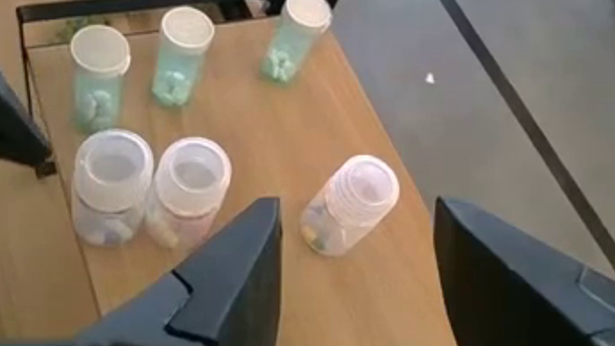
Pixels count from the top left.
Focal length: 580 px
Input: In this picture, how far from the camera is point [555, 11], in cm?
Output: Somewhere near 230.0 cm.
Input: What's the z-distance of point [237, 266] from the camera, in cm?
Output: Depth: 7.7 cm.
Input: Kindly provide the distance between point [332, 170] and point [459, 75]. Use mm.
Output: They're about 1692 mm apart.
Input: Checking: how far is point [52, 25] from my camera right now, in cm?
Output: Point [52, 25] sits about 33.3 cm away.
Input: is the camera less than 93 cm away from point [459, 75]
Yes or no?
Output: No.
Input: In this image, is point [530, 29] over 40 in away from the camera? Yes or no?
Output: Yes.
